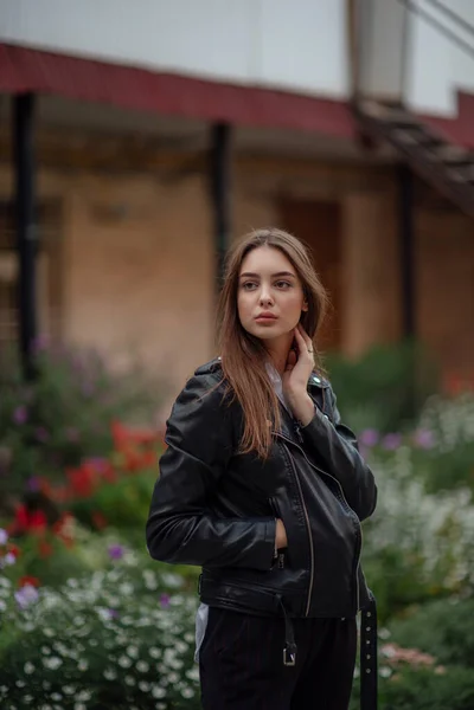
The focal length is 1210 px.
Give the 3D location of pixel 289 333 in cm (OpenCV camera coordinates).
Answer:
(12, -5, 283)

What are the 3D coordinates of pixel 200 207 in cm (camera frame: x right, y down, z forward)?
(-38, -154, 1258)

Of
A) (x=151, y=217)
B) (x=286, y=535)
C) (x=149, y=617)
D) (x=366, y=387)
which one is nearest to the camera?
(x=286, y=535)

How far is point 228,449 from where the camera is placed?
8.73 ft

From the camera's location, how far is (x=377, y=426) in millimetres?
9203

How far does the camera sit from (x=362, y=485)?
2783 mm

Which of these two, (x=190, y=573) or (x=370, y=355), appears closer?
(x=190, y=573)

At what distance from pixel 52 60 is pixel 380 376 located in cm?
402

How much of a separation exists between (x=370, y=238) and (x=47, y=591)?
9760mm

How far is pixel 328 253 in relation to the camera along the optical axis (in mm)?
13859

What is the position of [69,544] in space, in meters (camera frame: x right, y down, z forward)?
(-0.83, 0.95, 6.02)

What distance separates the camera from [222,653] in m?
2.68

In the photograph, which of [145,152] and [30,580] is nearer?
[30,580]

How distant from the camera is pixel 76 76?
25.6ft

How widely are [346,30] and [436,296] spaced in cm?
523

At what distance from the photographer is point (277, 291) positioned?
2.75m

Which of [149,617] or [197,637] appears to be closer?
[197,637]

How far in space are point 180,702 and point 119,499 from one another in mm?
2757

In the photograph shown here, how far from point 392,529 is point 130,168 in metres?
5.76

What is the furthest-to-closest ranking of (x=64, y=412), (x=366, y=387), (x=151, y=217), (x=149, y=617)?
(x=151, y=217) > (x=366, y=387) > (x=64, y=412) > (x=149, y=617)

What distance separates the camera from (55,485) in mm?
7254

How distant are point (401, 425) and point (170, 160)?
3.39m

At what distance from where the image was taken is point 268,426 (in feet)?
8.68
